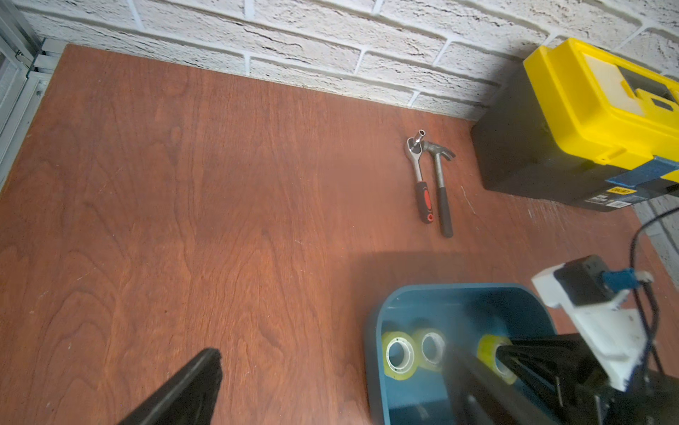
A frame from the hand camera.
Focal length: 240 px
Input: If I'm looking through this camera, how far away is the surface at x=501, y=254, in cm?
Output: The distance between the lens and the surface at x=501, y=254 is 40.4 centimeters.
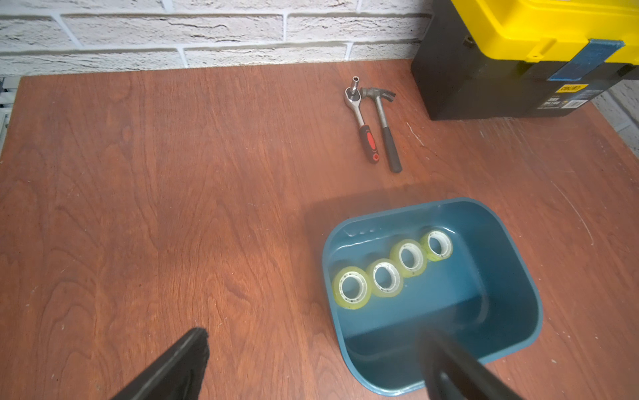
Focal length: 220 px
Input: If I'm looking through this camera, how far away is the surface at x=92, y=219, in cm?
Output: The distance between the lens and the surface at x=92, y=219 is 29.0 centimeters.
